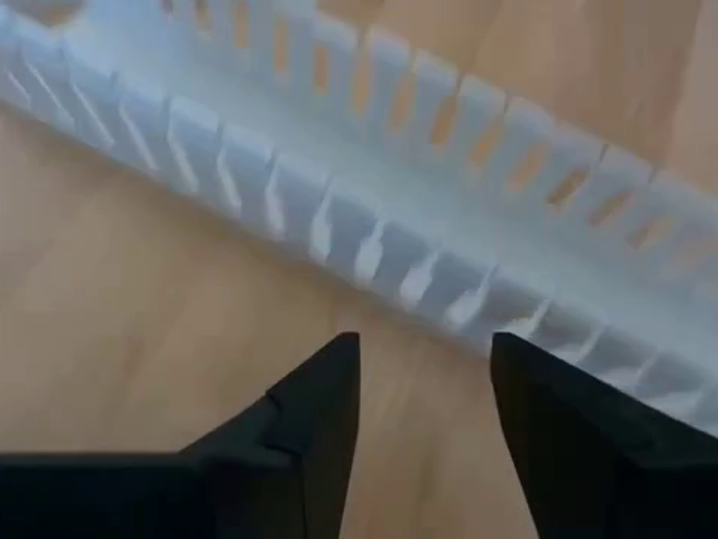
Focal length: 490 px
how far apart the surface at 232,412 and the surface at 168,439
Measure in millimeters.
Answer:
16 millimetres
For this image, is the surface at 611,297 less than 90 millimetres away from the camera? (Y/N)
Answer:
N
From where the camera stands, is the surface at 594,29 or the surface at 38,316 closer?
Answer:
The surface at 38,316
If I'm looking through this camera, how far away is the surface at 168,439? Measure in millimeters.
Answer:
122 millimetres
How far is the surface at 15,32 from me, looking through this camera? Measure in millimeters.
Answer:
123 millimetres
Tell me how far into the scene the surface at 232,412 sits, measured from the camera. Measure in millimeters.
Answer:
127 millimetres
